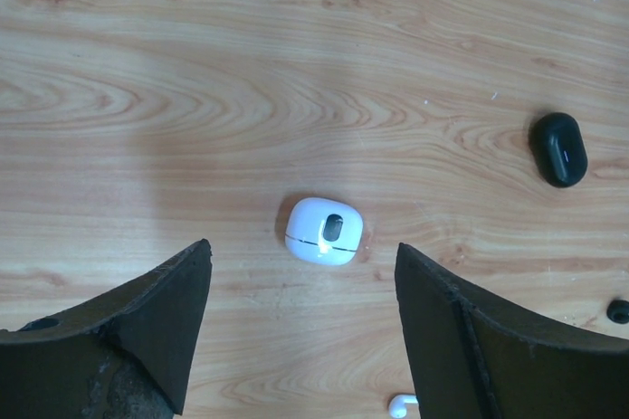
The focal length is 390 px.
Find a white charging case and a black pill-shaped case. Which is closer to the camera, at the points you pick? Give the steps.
White charging case: at (323, 231), depth ≈ 26.5 cm
Black pill-shaped case: at (558, 149), depth ≈ 31.7 cm
Compare the depths: 26.5 < 31.7
Closer: white charging case
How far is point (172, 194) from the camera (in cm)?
25.4
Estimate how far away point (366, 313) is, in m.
0.316
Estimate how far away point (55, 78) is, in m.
0.223
